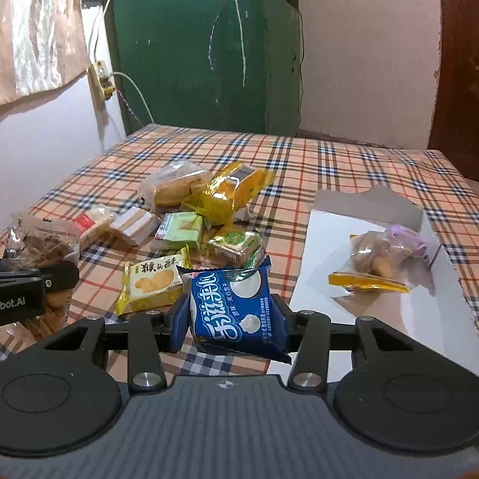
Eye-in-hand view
please estimate depth for the blue pack
A) 20.1 centimeters
B) 4.4 centimeters
C) 12.1 centimeters
D) 7.3 centimeters
=> C
How far away from the viewer does the white box near (435, 315) sit?
A) 36.6 centimeters
B) 21.3 centimeters
=> B
Could a parallel gripper set to 2 centimeters close around the snack bag near (239, 182)?
A) No
B) Yes
=> A
I'm wondering how far the blue pack near (235, 315) is from the white box near (435, 315).
A) 15.6 centimeters
B) 23.6 centimeters
C) 35.7 centimeters
=> B
